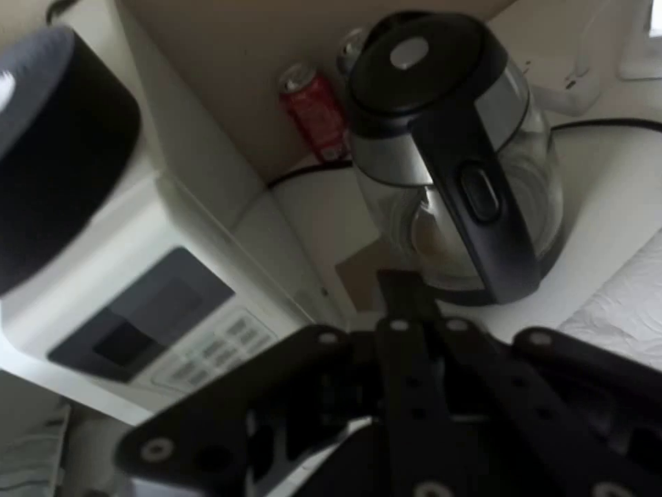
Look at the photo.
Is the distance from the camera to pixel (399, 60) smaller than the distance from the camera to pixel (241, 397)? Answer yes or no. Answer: no
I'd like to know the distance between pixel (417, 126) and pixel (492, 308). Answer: 231 millimetres
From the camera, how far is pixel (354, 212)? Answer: 609 millimetres
